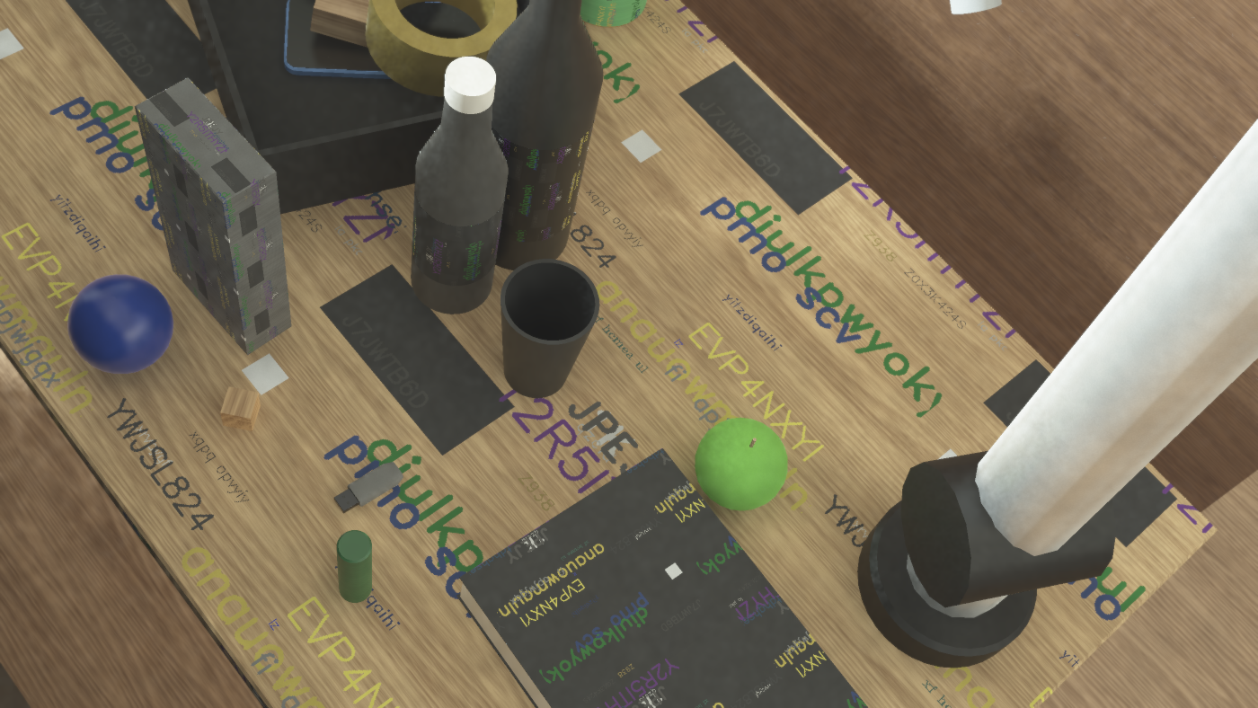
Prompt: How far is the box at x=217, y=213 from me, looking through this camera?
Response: roughly 841 mm

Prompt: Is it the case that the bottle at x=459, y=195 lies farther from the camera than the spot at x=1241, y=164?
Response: yep

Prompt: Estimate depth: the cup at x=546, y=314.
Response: roughly 992 mm

